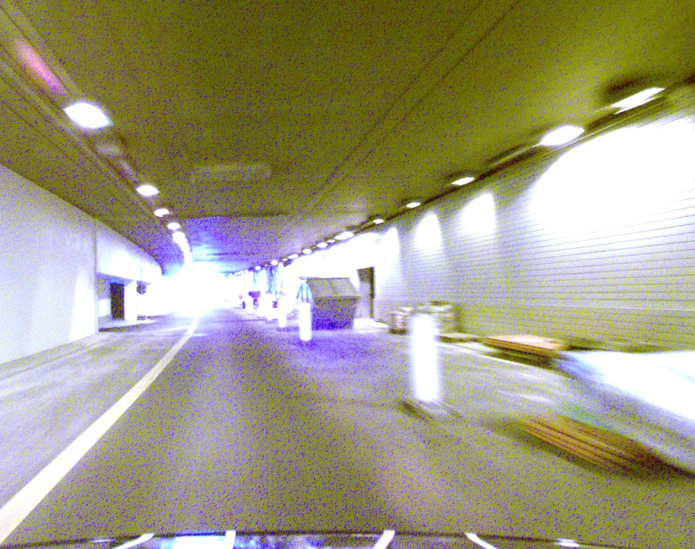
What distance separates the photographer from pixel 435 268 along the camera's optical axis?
54.4ft

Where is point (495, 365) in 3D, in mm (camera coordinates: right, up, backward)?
(2827, -1874, -10539)

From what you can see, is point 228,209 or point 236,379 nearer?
point 236,379

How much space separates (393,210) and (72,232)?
11.2m

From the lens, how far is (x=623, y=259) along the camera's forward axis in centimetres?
949

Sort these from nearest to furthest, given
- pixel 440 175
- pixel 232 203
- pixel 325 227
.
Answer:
pixel 440 175
pixel 232 203
pixel 325 227

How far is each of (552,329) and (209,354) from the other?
7.86 m

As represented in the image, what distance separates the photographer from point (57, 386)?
7.63 meters

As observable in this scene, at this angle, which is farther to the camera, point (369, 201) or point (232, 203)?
point (369, 201)

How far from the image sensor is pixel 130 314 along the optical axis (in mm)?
24333

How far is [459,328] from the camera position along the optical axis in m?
14.7

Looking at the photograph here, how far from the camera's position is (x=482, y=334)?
13698 mm

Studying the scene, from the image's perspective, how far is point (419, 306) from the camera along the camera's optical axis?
1764cm

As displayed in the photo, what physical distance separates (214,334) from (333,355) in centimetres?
725

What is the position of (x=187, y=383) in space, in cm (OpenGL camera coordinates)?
(-299, -201, -822)

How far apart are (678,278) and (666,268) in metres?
0.25

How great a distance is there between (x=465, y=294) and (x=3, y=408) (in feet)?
40.0

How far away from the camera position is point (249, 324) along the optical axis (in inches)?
890

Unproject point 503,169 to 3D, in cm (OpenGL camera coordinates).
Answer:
(350, 250, -1271)

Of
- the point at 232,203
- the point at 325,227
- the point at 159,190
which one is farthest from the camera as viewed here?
the point at 325,227

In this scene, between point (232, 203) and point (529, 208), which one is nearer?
point (529, 208)

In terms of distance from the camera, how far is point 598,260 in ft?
32.9

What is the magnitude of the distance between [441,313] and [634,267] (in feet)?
18.8
